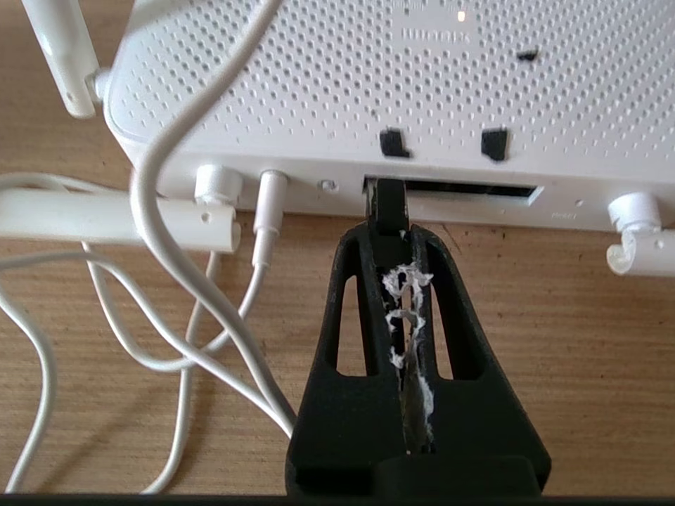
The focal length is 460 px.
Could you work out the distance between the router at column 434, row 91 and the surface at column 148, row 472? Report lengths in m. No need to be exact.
roughly 0.14 metres

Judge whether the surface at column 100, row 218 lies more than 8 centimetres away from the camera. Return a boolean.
true

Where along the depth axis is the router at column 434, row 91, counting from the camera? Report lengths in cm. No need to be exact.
14 centimetres or so.

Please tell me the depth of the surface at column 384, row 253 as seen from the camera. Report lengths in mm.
It's roughly 106 millimetres from the lens.

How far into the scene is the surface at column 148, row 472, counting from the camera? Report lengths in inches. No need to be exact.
Approximately 5 inches.

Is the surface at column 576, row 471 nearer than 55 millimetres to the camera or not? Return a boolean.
false

